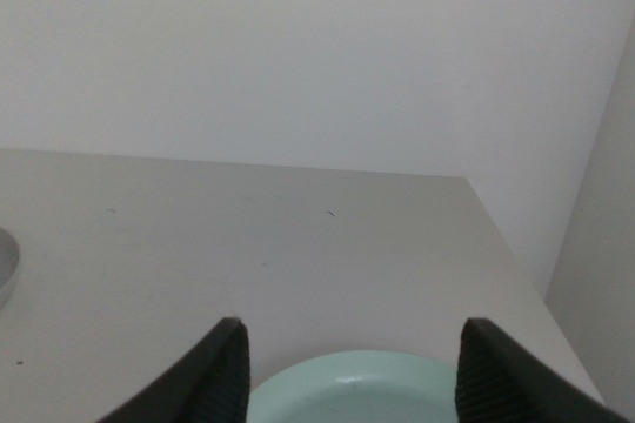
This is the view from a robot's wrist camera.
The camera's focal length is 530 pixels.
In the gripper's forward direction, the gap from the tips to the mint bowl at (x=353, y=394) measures 6.6 inches.
